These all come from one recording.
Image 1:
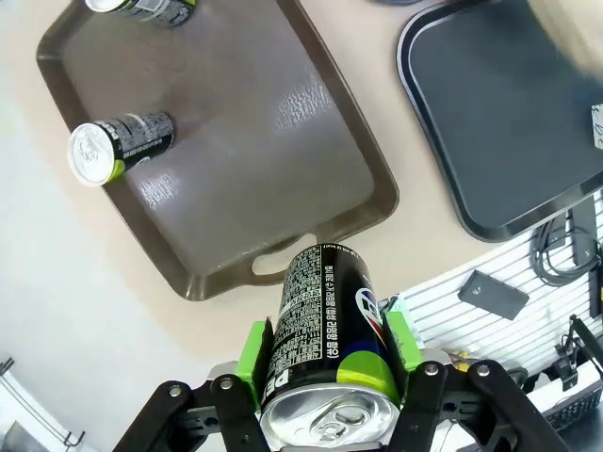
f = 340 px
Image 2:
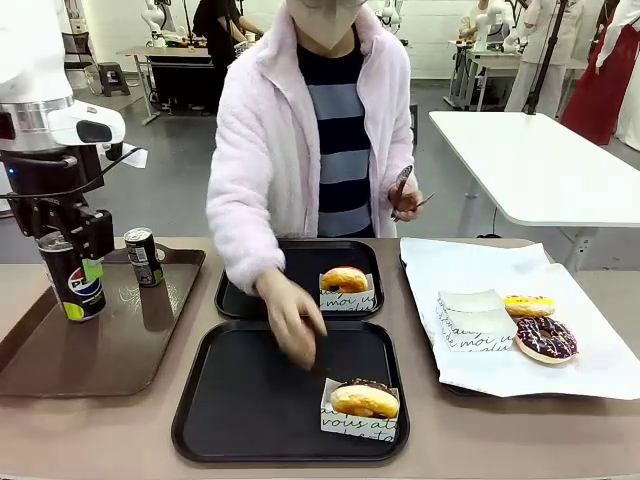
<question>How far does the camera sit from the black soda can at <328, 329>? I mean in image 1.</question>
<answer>roughly 114 mm</answer>
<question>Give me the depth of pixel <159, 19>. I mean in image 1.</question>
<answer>roughly 239 mm</answer>
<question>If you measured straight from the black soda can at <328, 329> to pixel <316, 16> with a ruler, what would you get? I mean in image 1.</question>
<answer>roughly 294 mm</answer>
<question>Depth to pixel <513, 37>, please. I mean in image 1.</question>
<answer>roughly 262 mm</answer>
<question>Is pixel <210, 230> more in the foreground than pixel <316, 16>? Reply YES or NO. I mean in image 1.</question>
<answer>NO</answer>
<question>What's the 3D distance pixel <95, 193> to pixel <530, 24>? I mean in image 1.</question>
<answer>roughly 547 mm</answer>
